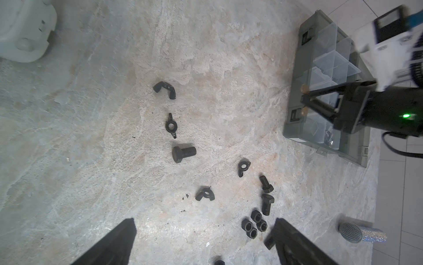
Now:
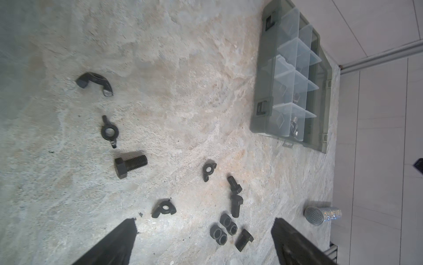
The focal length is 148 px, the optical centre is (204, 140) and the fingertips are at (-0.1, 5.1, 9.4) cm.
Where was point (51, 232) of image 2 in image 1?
[128, 196]
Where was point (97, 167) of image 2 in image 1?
[160, 152]
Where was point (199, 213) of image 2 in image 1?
[233, 205]
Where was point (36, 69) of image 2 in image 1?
[131, 78]
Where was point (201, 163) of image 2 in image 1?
[237, 160]
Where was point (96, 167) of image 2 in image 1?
[159, 152]
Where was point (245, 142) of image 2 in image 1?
[278, 146]
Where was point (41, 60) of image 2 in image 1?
[134, 72]
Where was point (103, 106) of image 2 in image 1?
[168, 107]
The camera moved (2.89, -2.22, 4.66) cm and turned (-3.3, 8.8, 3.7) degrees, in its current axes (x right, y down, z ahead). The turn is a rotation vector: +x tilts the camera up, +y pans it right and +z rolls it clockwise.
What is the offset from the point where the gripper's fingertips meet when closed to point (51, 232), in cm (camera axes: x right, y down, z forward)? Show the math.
In image 1: (128, 196)
Lens distortion: small
Corrected for the turn = (128, 196) rotated by (3.3, -8.8, -3.7) degrees = (103, 197)
Parallax in x = 103 − 51 = 52 px
Pixels from centre = 103 − 204 = -101 px
Depth = (focal length × move right − pixels from centre × move ahead) ÷ parallax = (148 × 2.89 − (-101) × 4.66) ÷ 52 = (427.72 − (-470.66)) ÷ 52 = 898.38 ÷ 52 = 17.3 cm
Right of the camera ≈ -18.1 cm
Down from the camera ≈ 10.0 cm
Offset = (right, down, depth) − fingertips = (-18.1, 10.0, 17.3) − (-0.1, 5.1, 9.4) = (-18.0, 4.9, 7.9) cm
Is that point where the fingertips would close? no
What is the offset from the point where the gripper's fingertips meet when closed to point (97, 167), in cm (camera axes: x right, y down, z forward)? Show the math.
In image 1: (160, 152)
Lens distortion: small
Corrected for the turn = (160, 152) rotated by (3.3, -8.8, -3.7) degrees = (135, 148)
Parallax in x = 135 − 97 = 38 px
Pixels from centre = 135 − 204 = -69 px
Depth = (focal length × move right − pixels from centre × move ahead) ÷ parallax = (148 × 2.89 − (-69) × 4.66) ÷ 38 = (427.72 − (-321.54)) ÷ 38 = 749.26 ÷ 38 = 19.7 cm
Right of the camera ≈ -14.2 cm
Down from the camera ≈ 3.3 cm
Offset = (right, down, depth) − fingertips = (-14.2, 3.3, 19.7) − (-0.1, 5.1, 9.4) = (-14.1, -1.8, 10.3) cm
Is that point where the fingertips would close? no
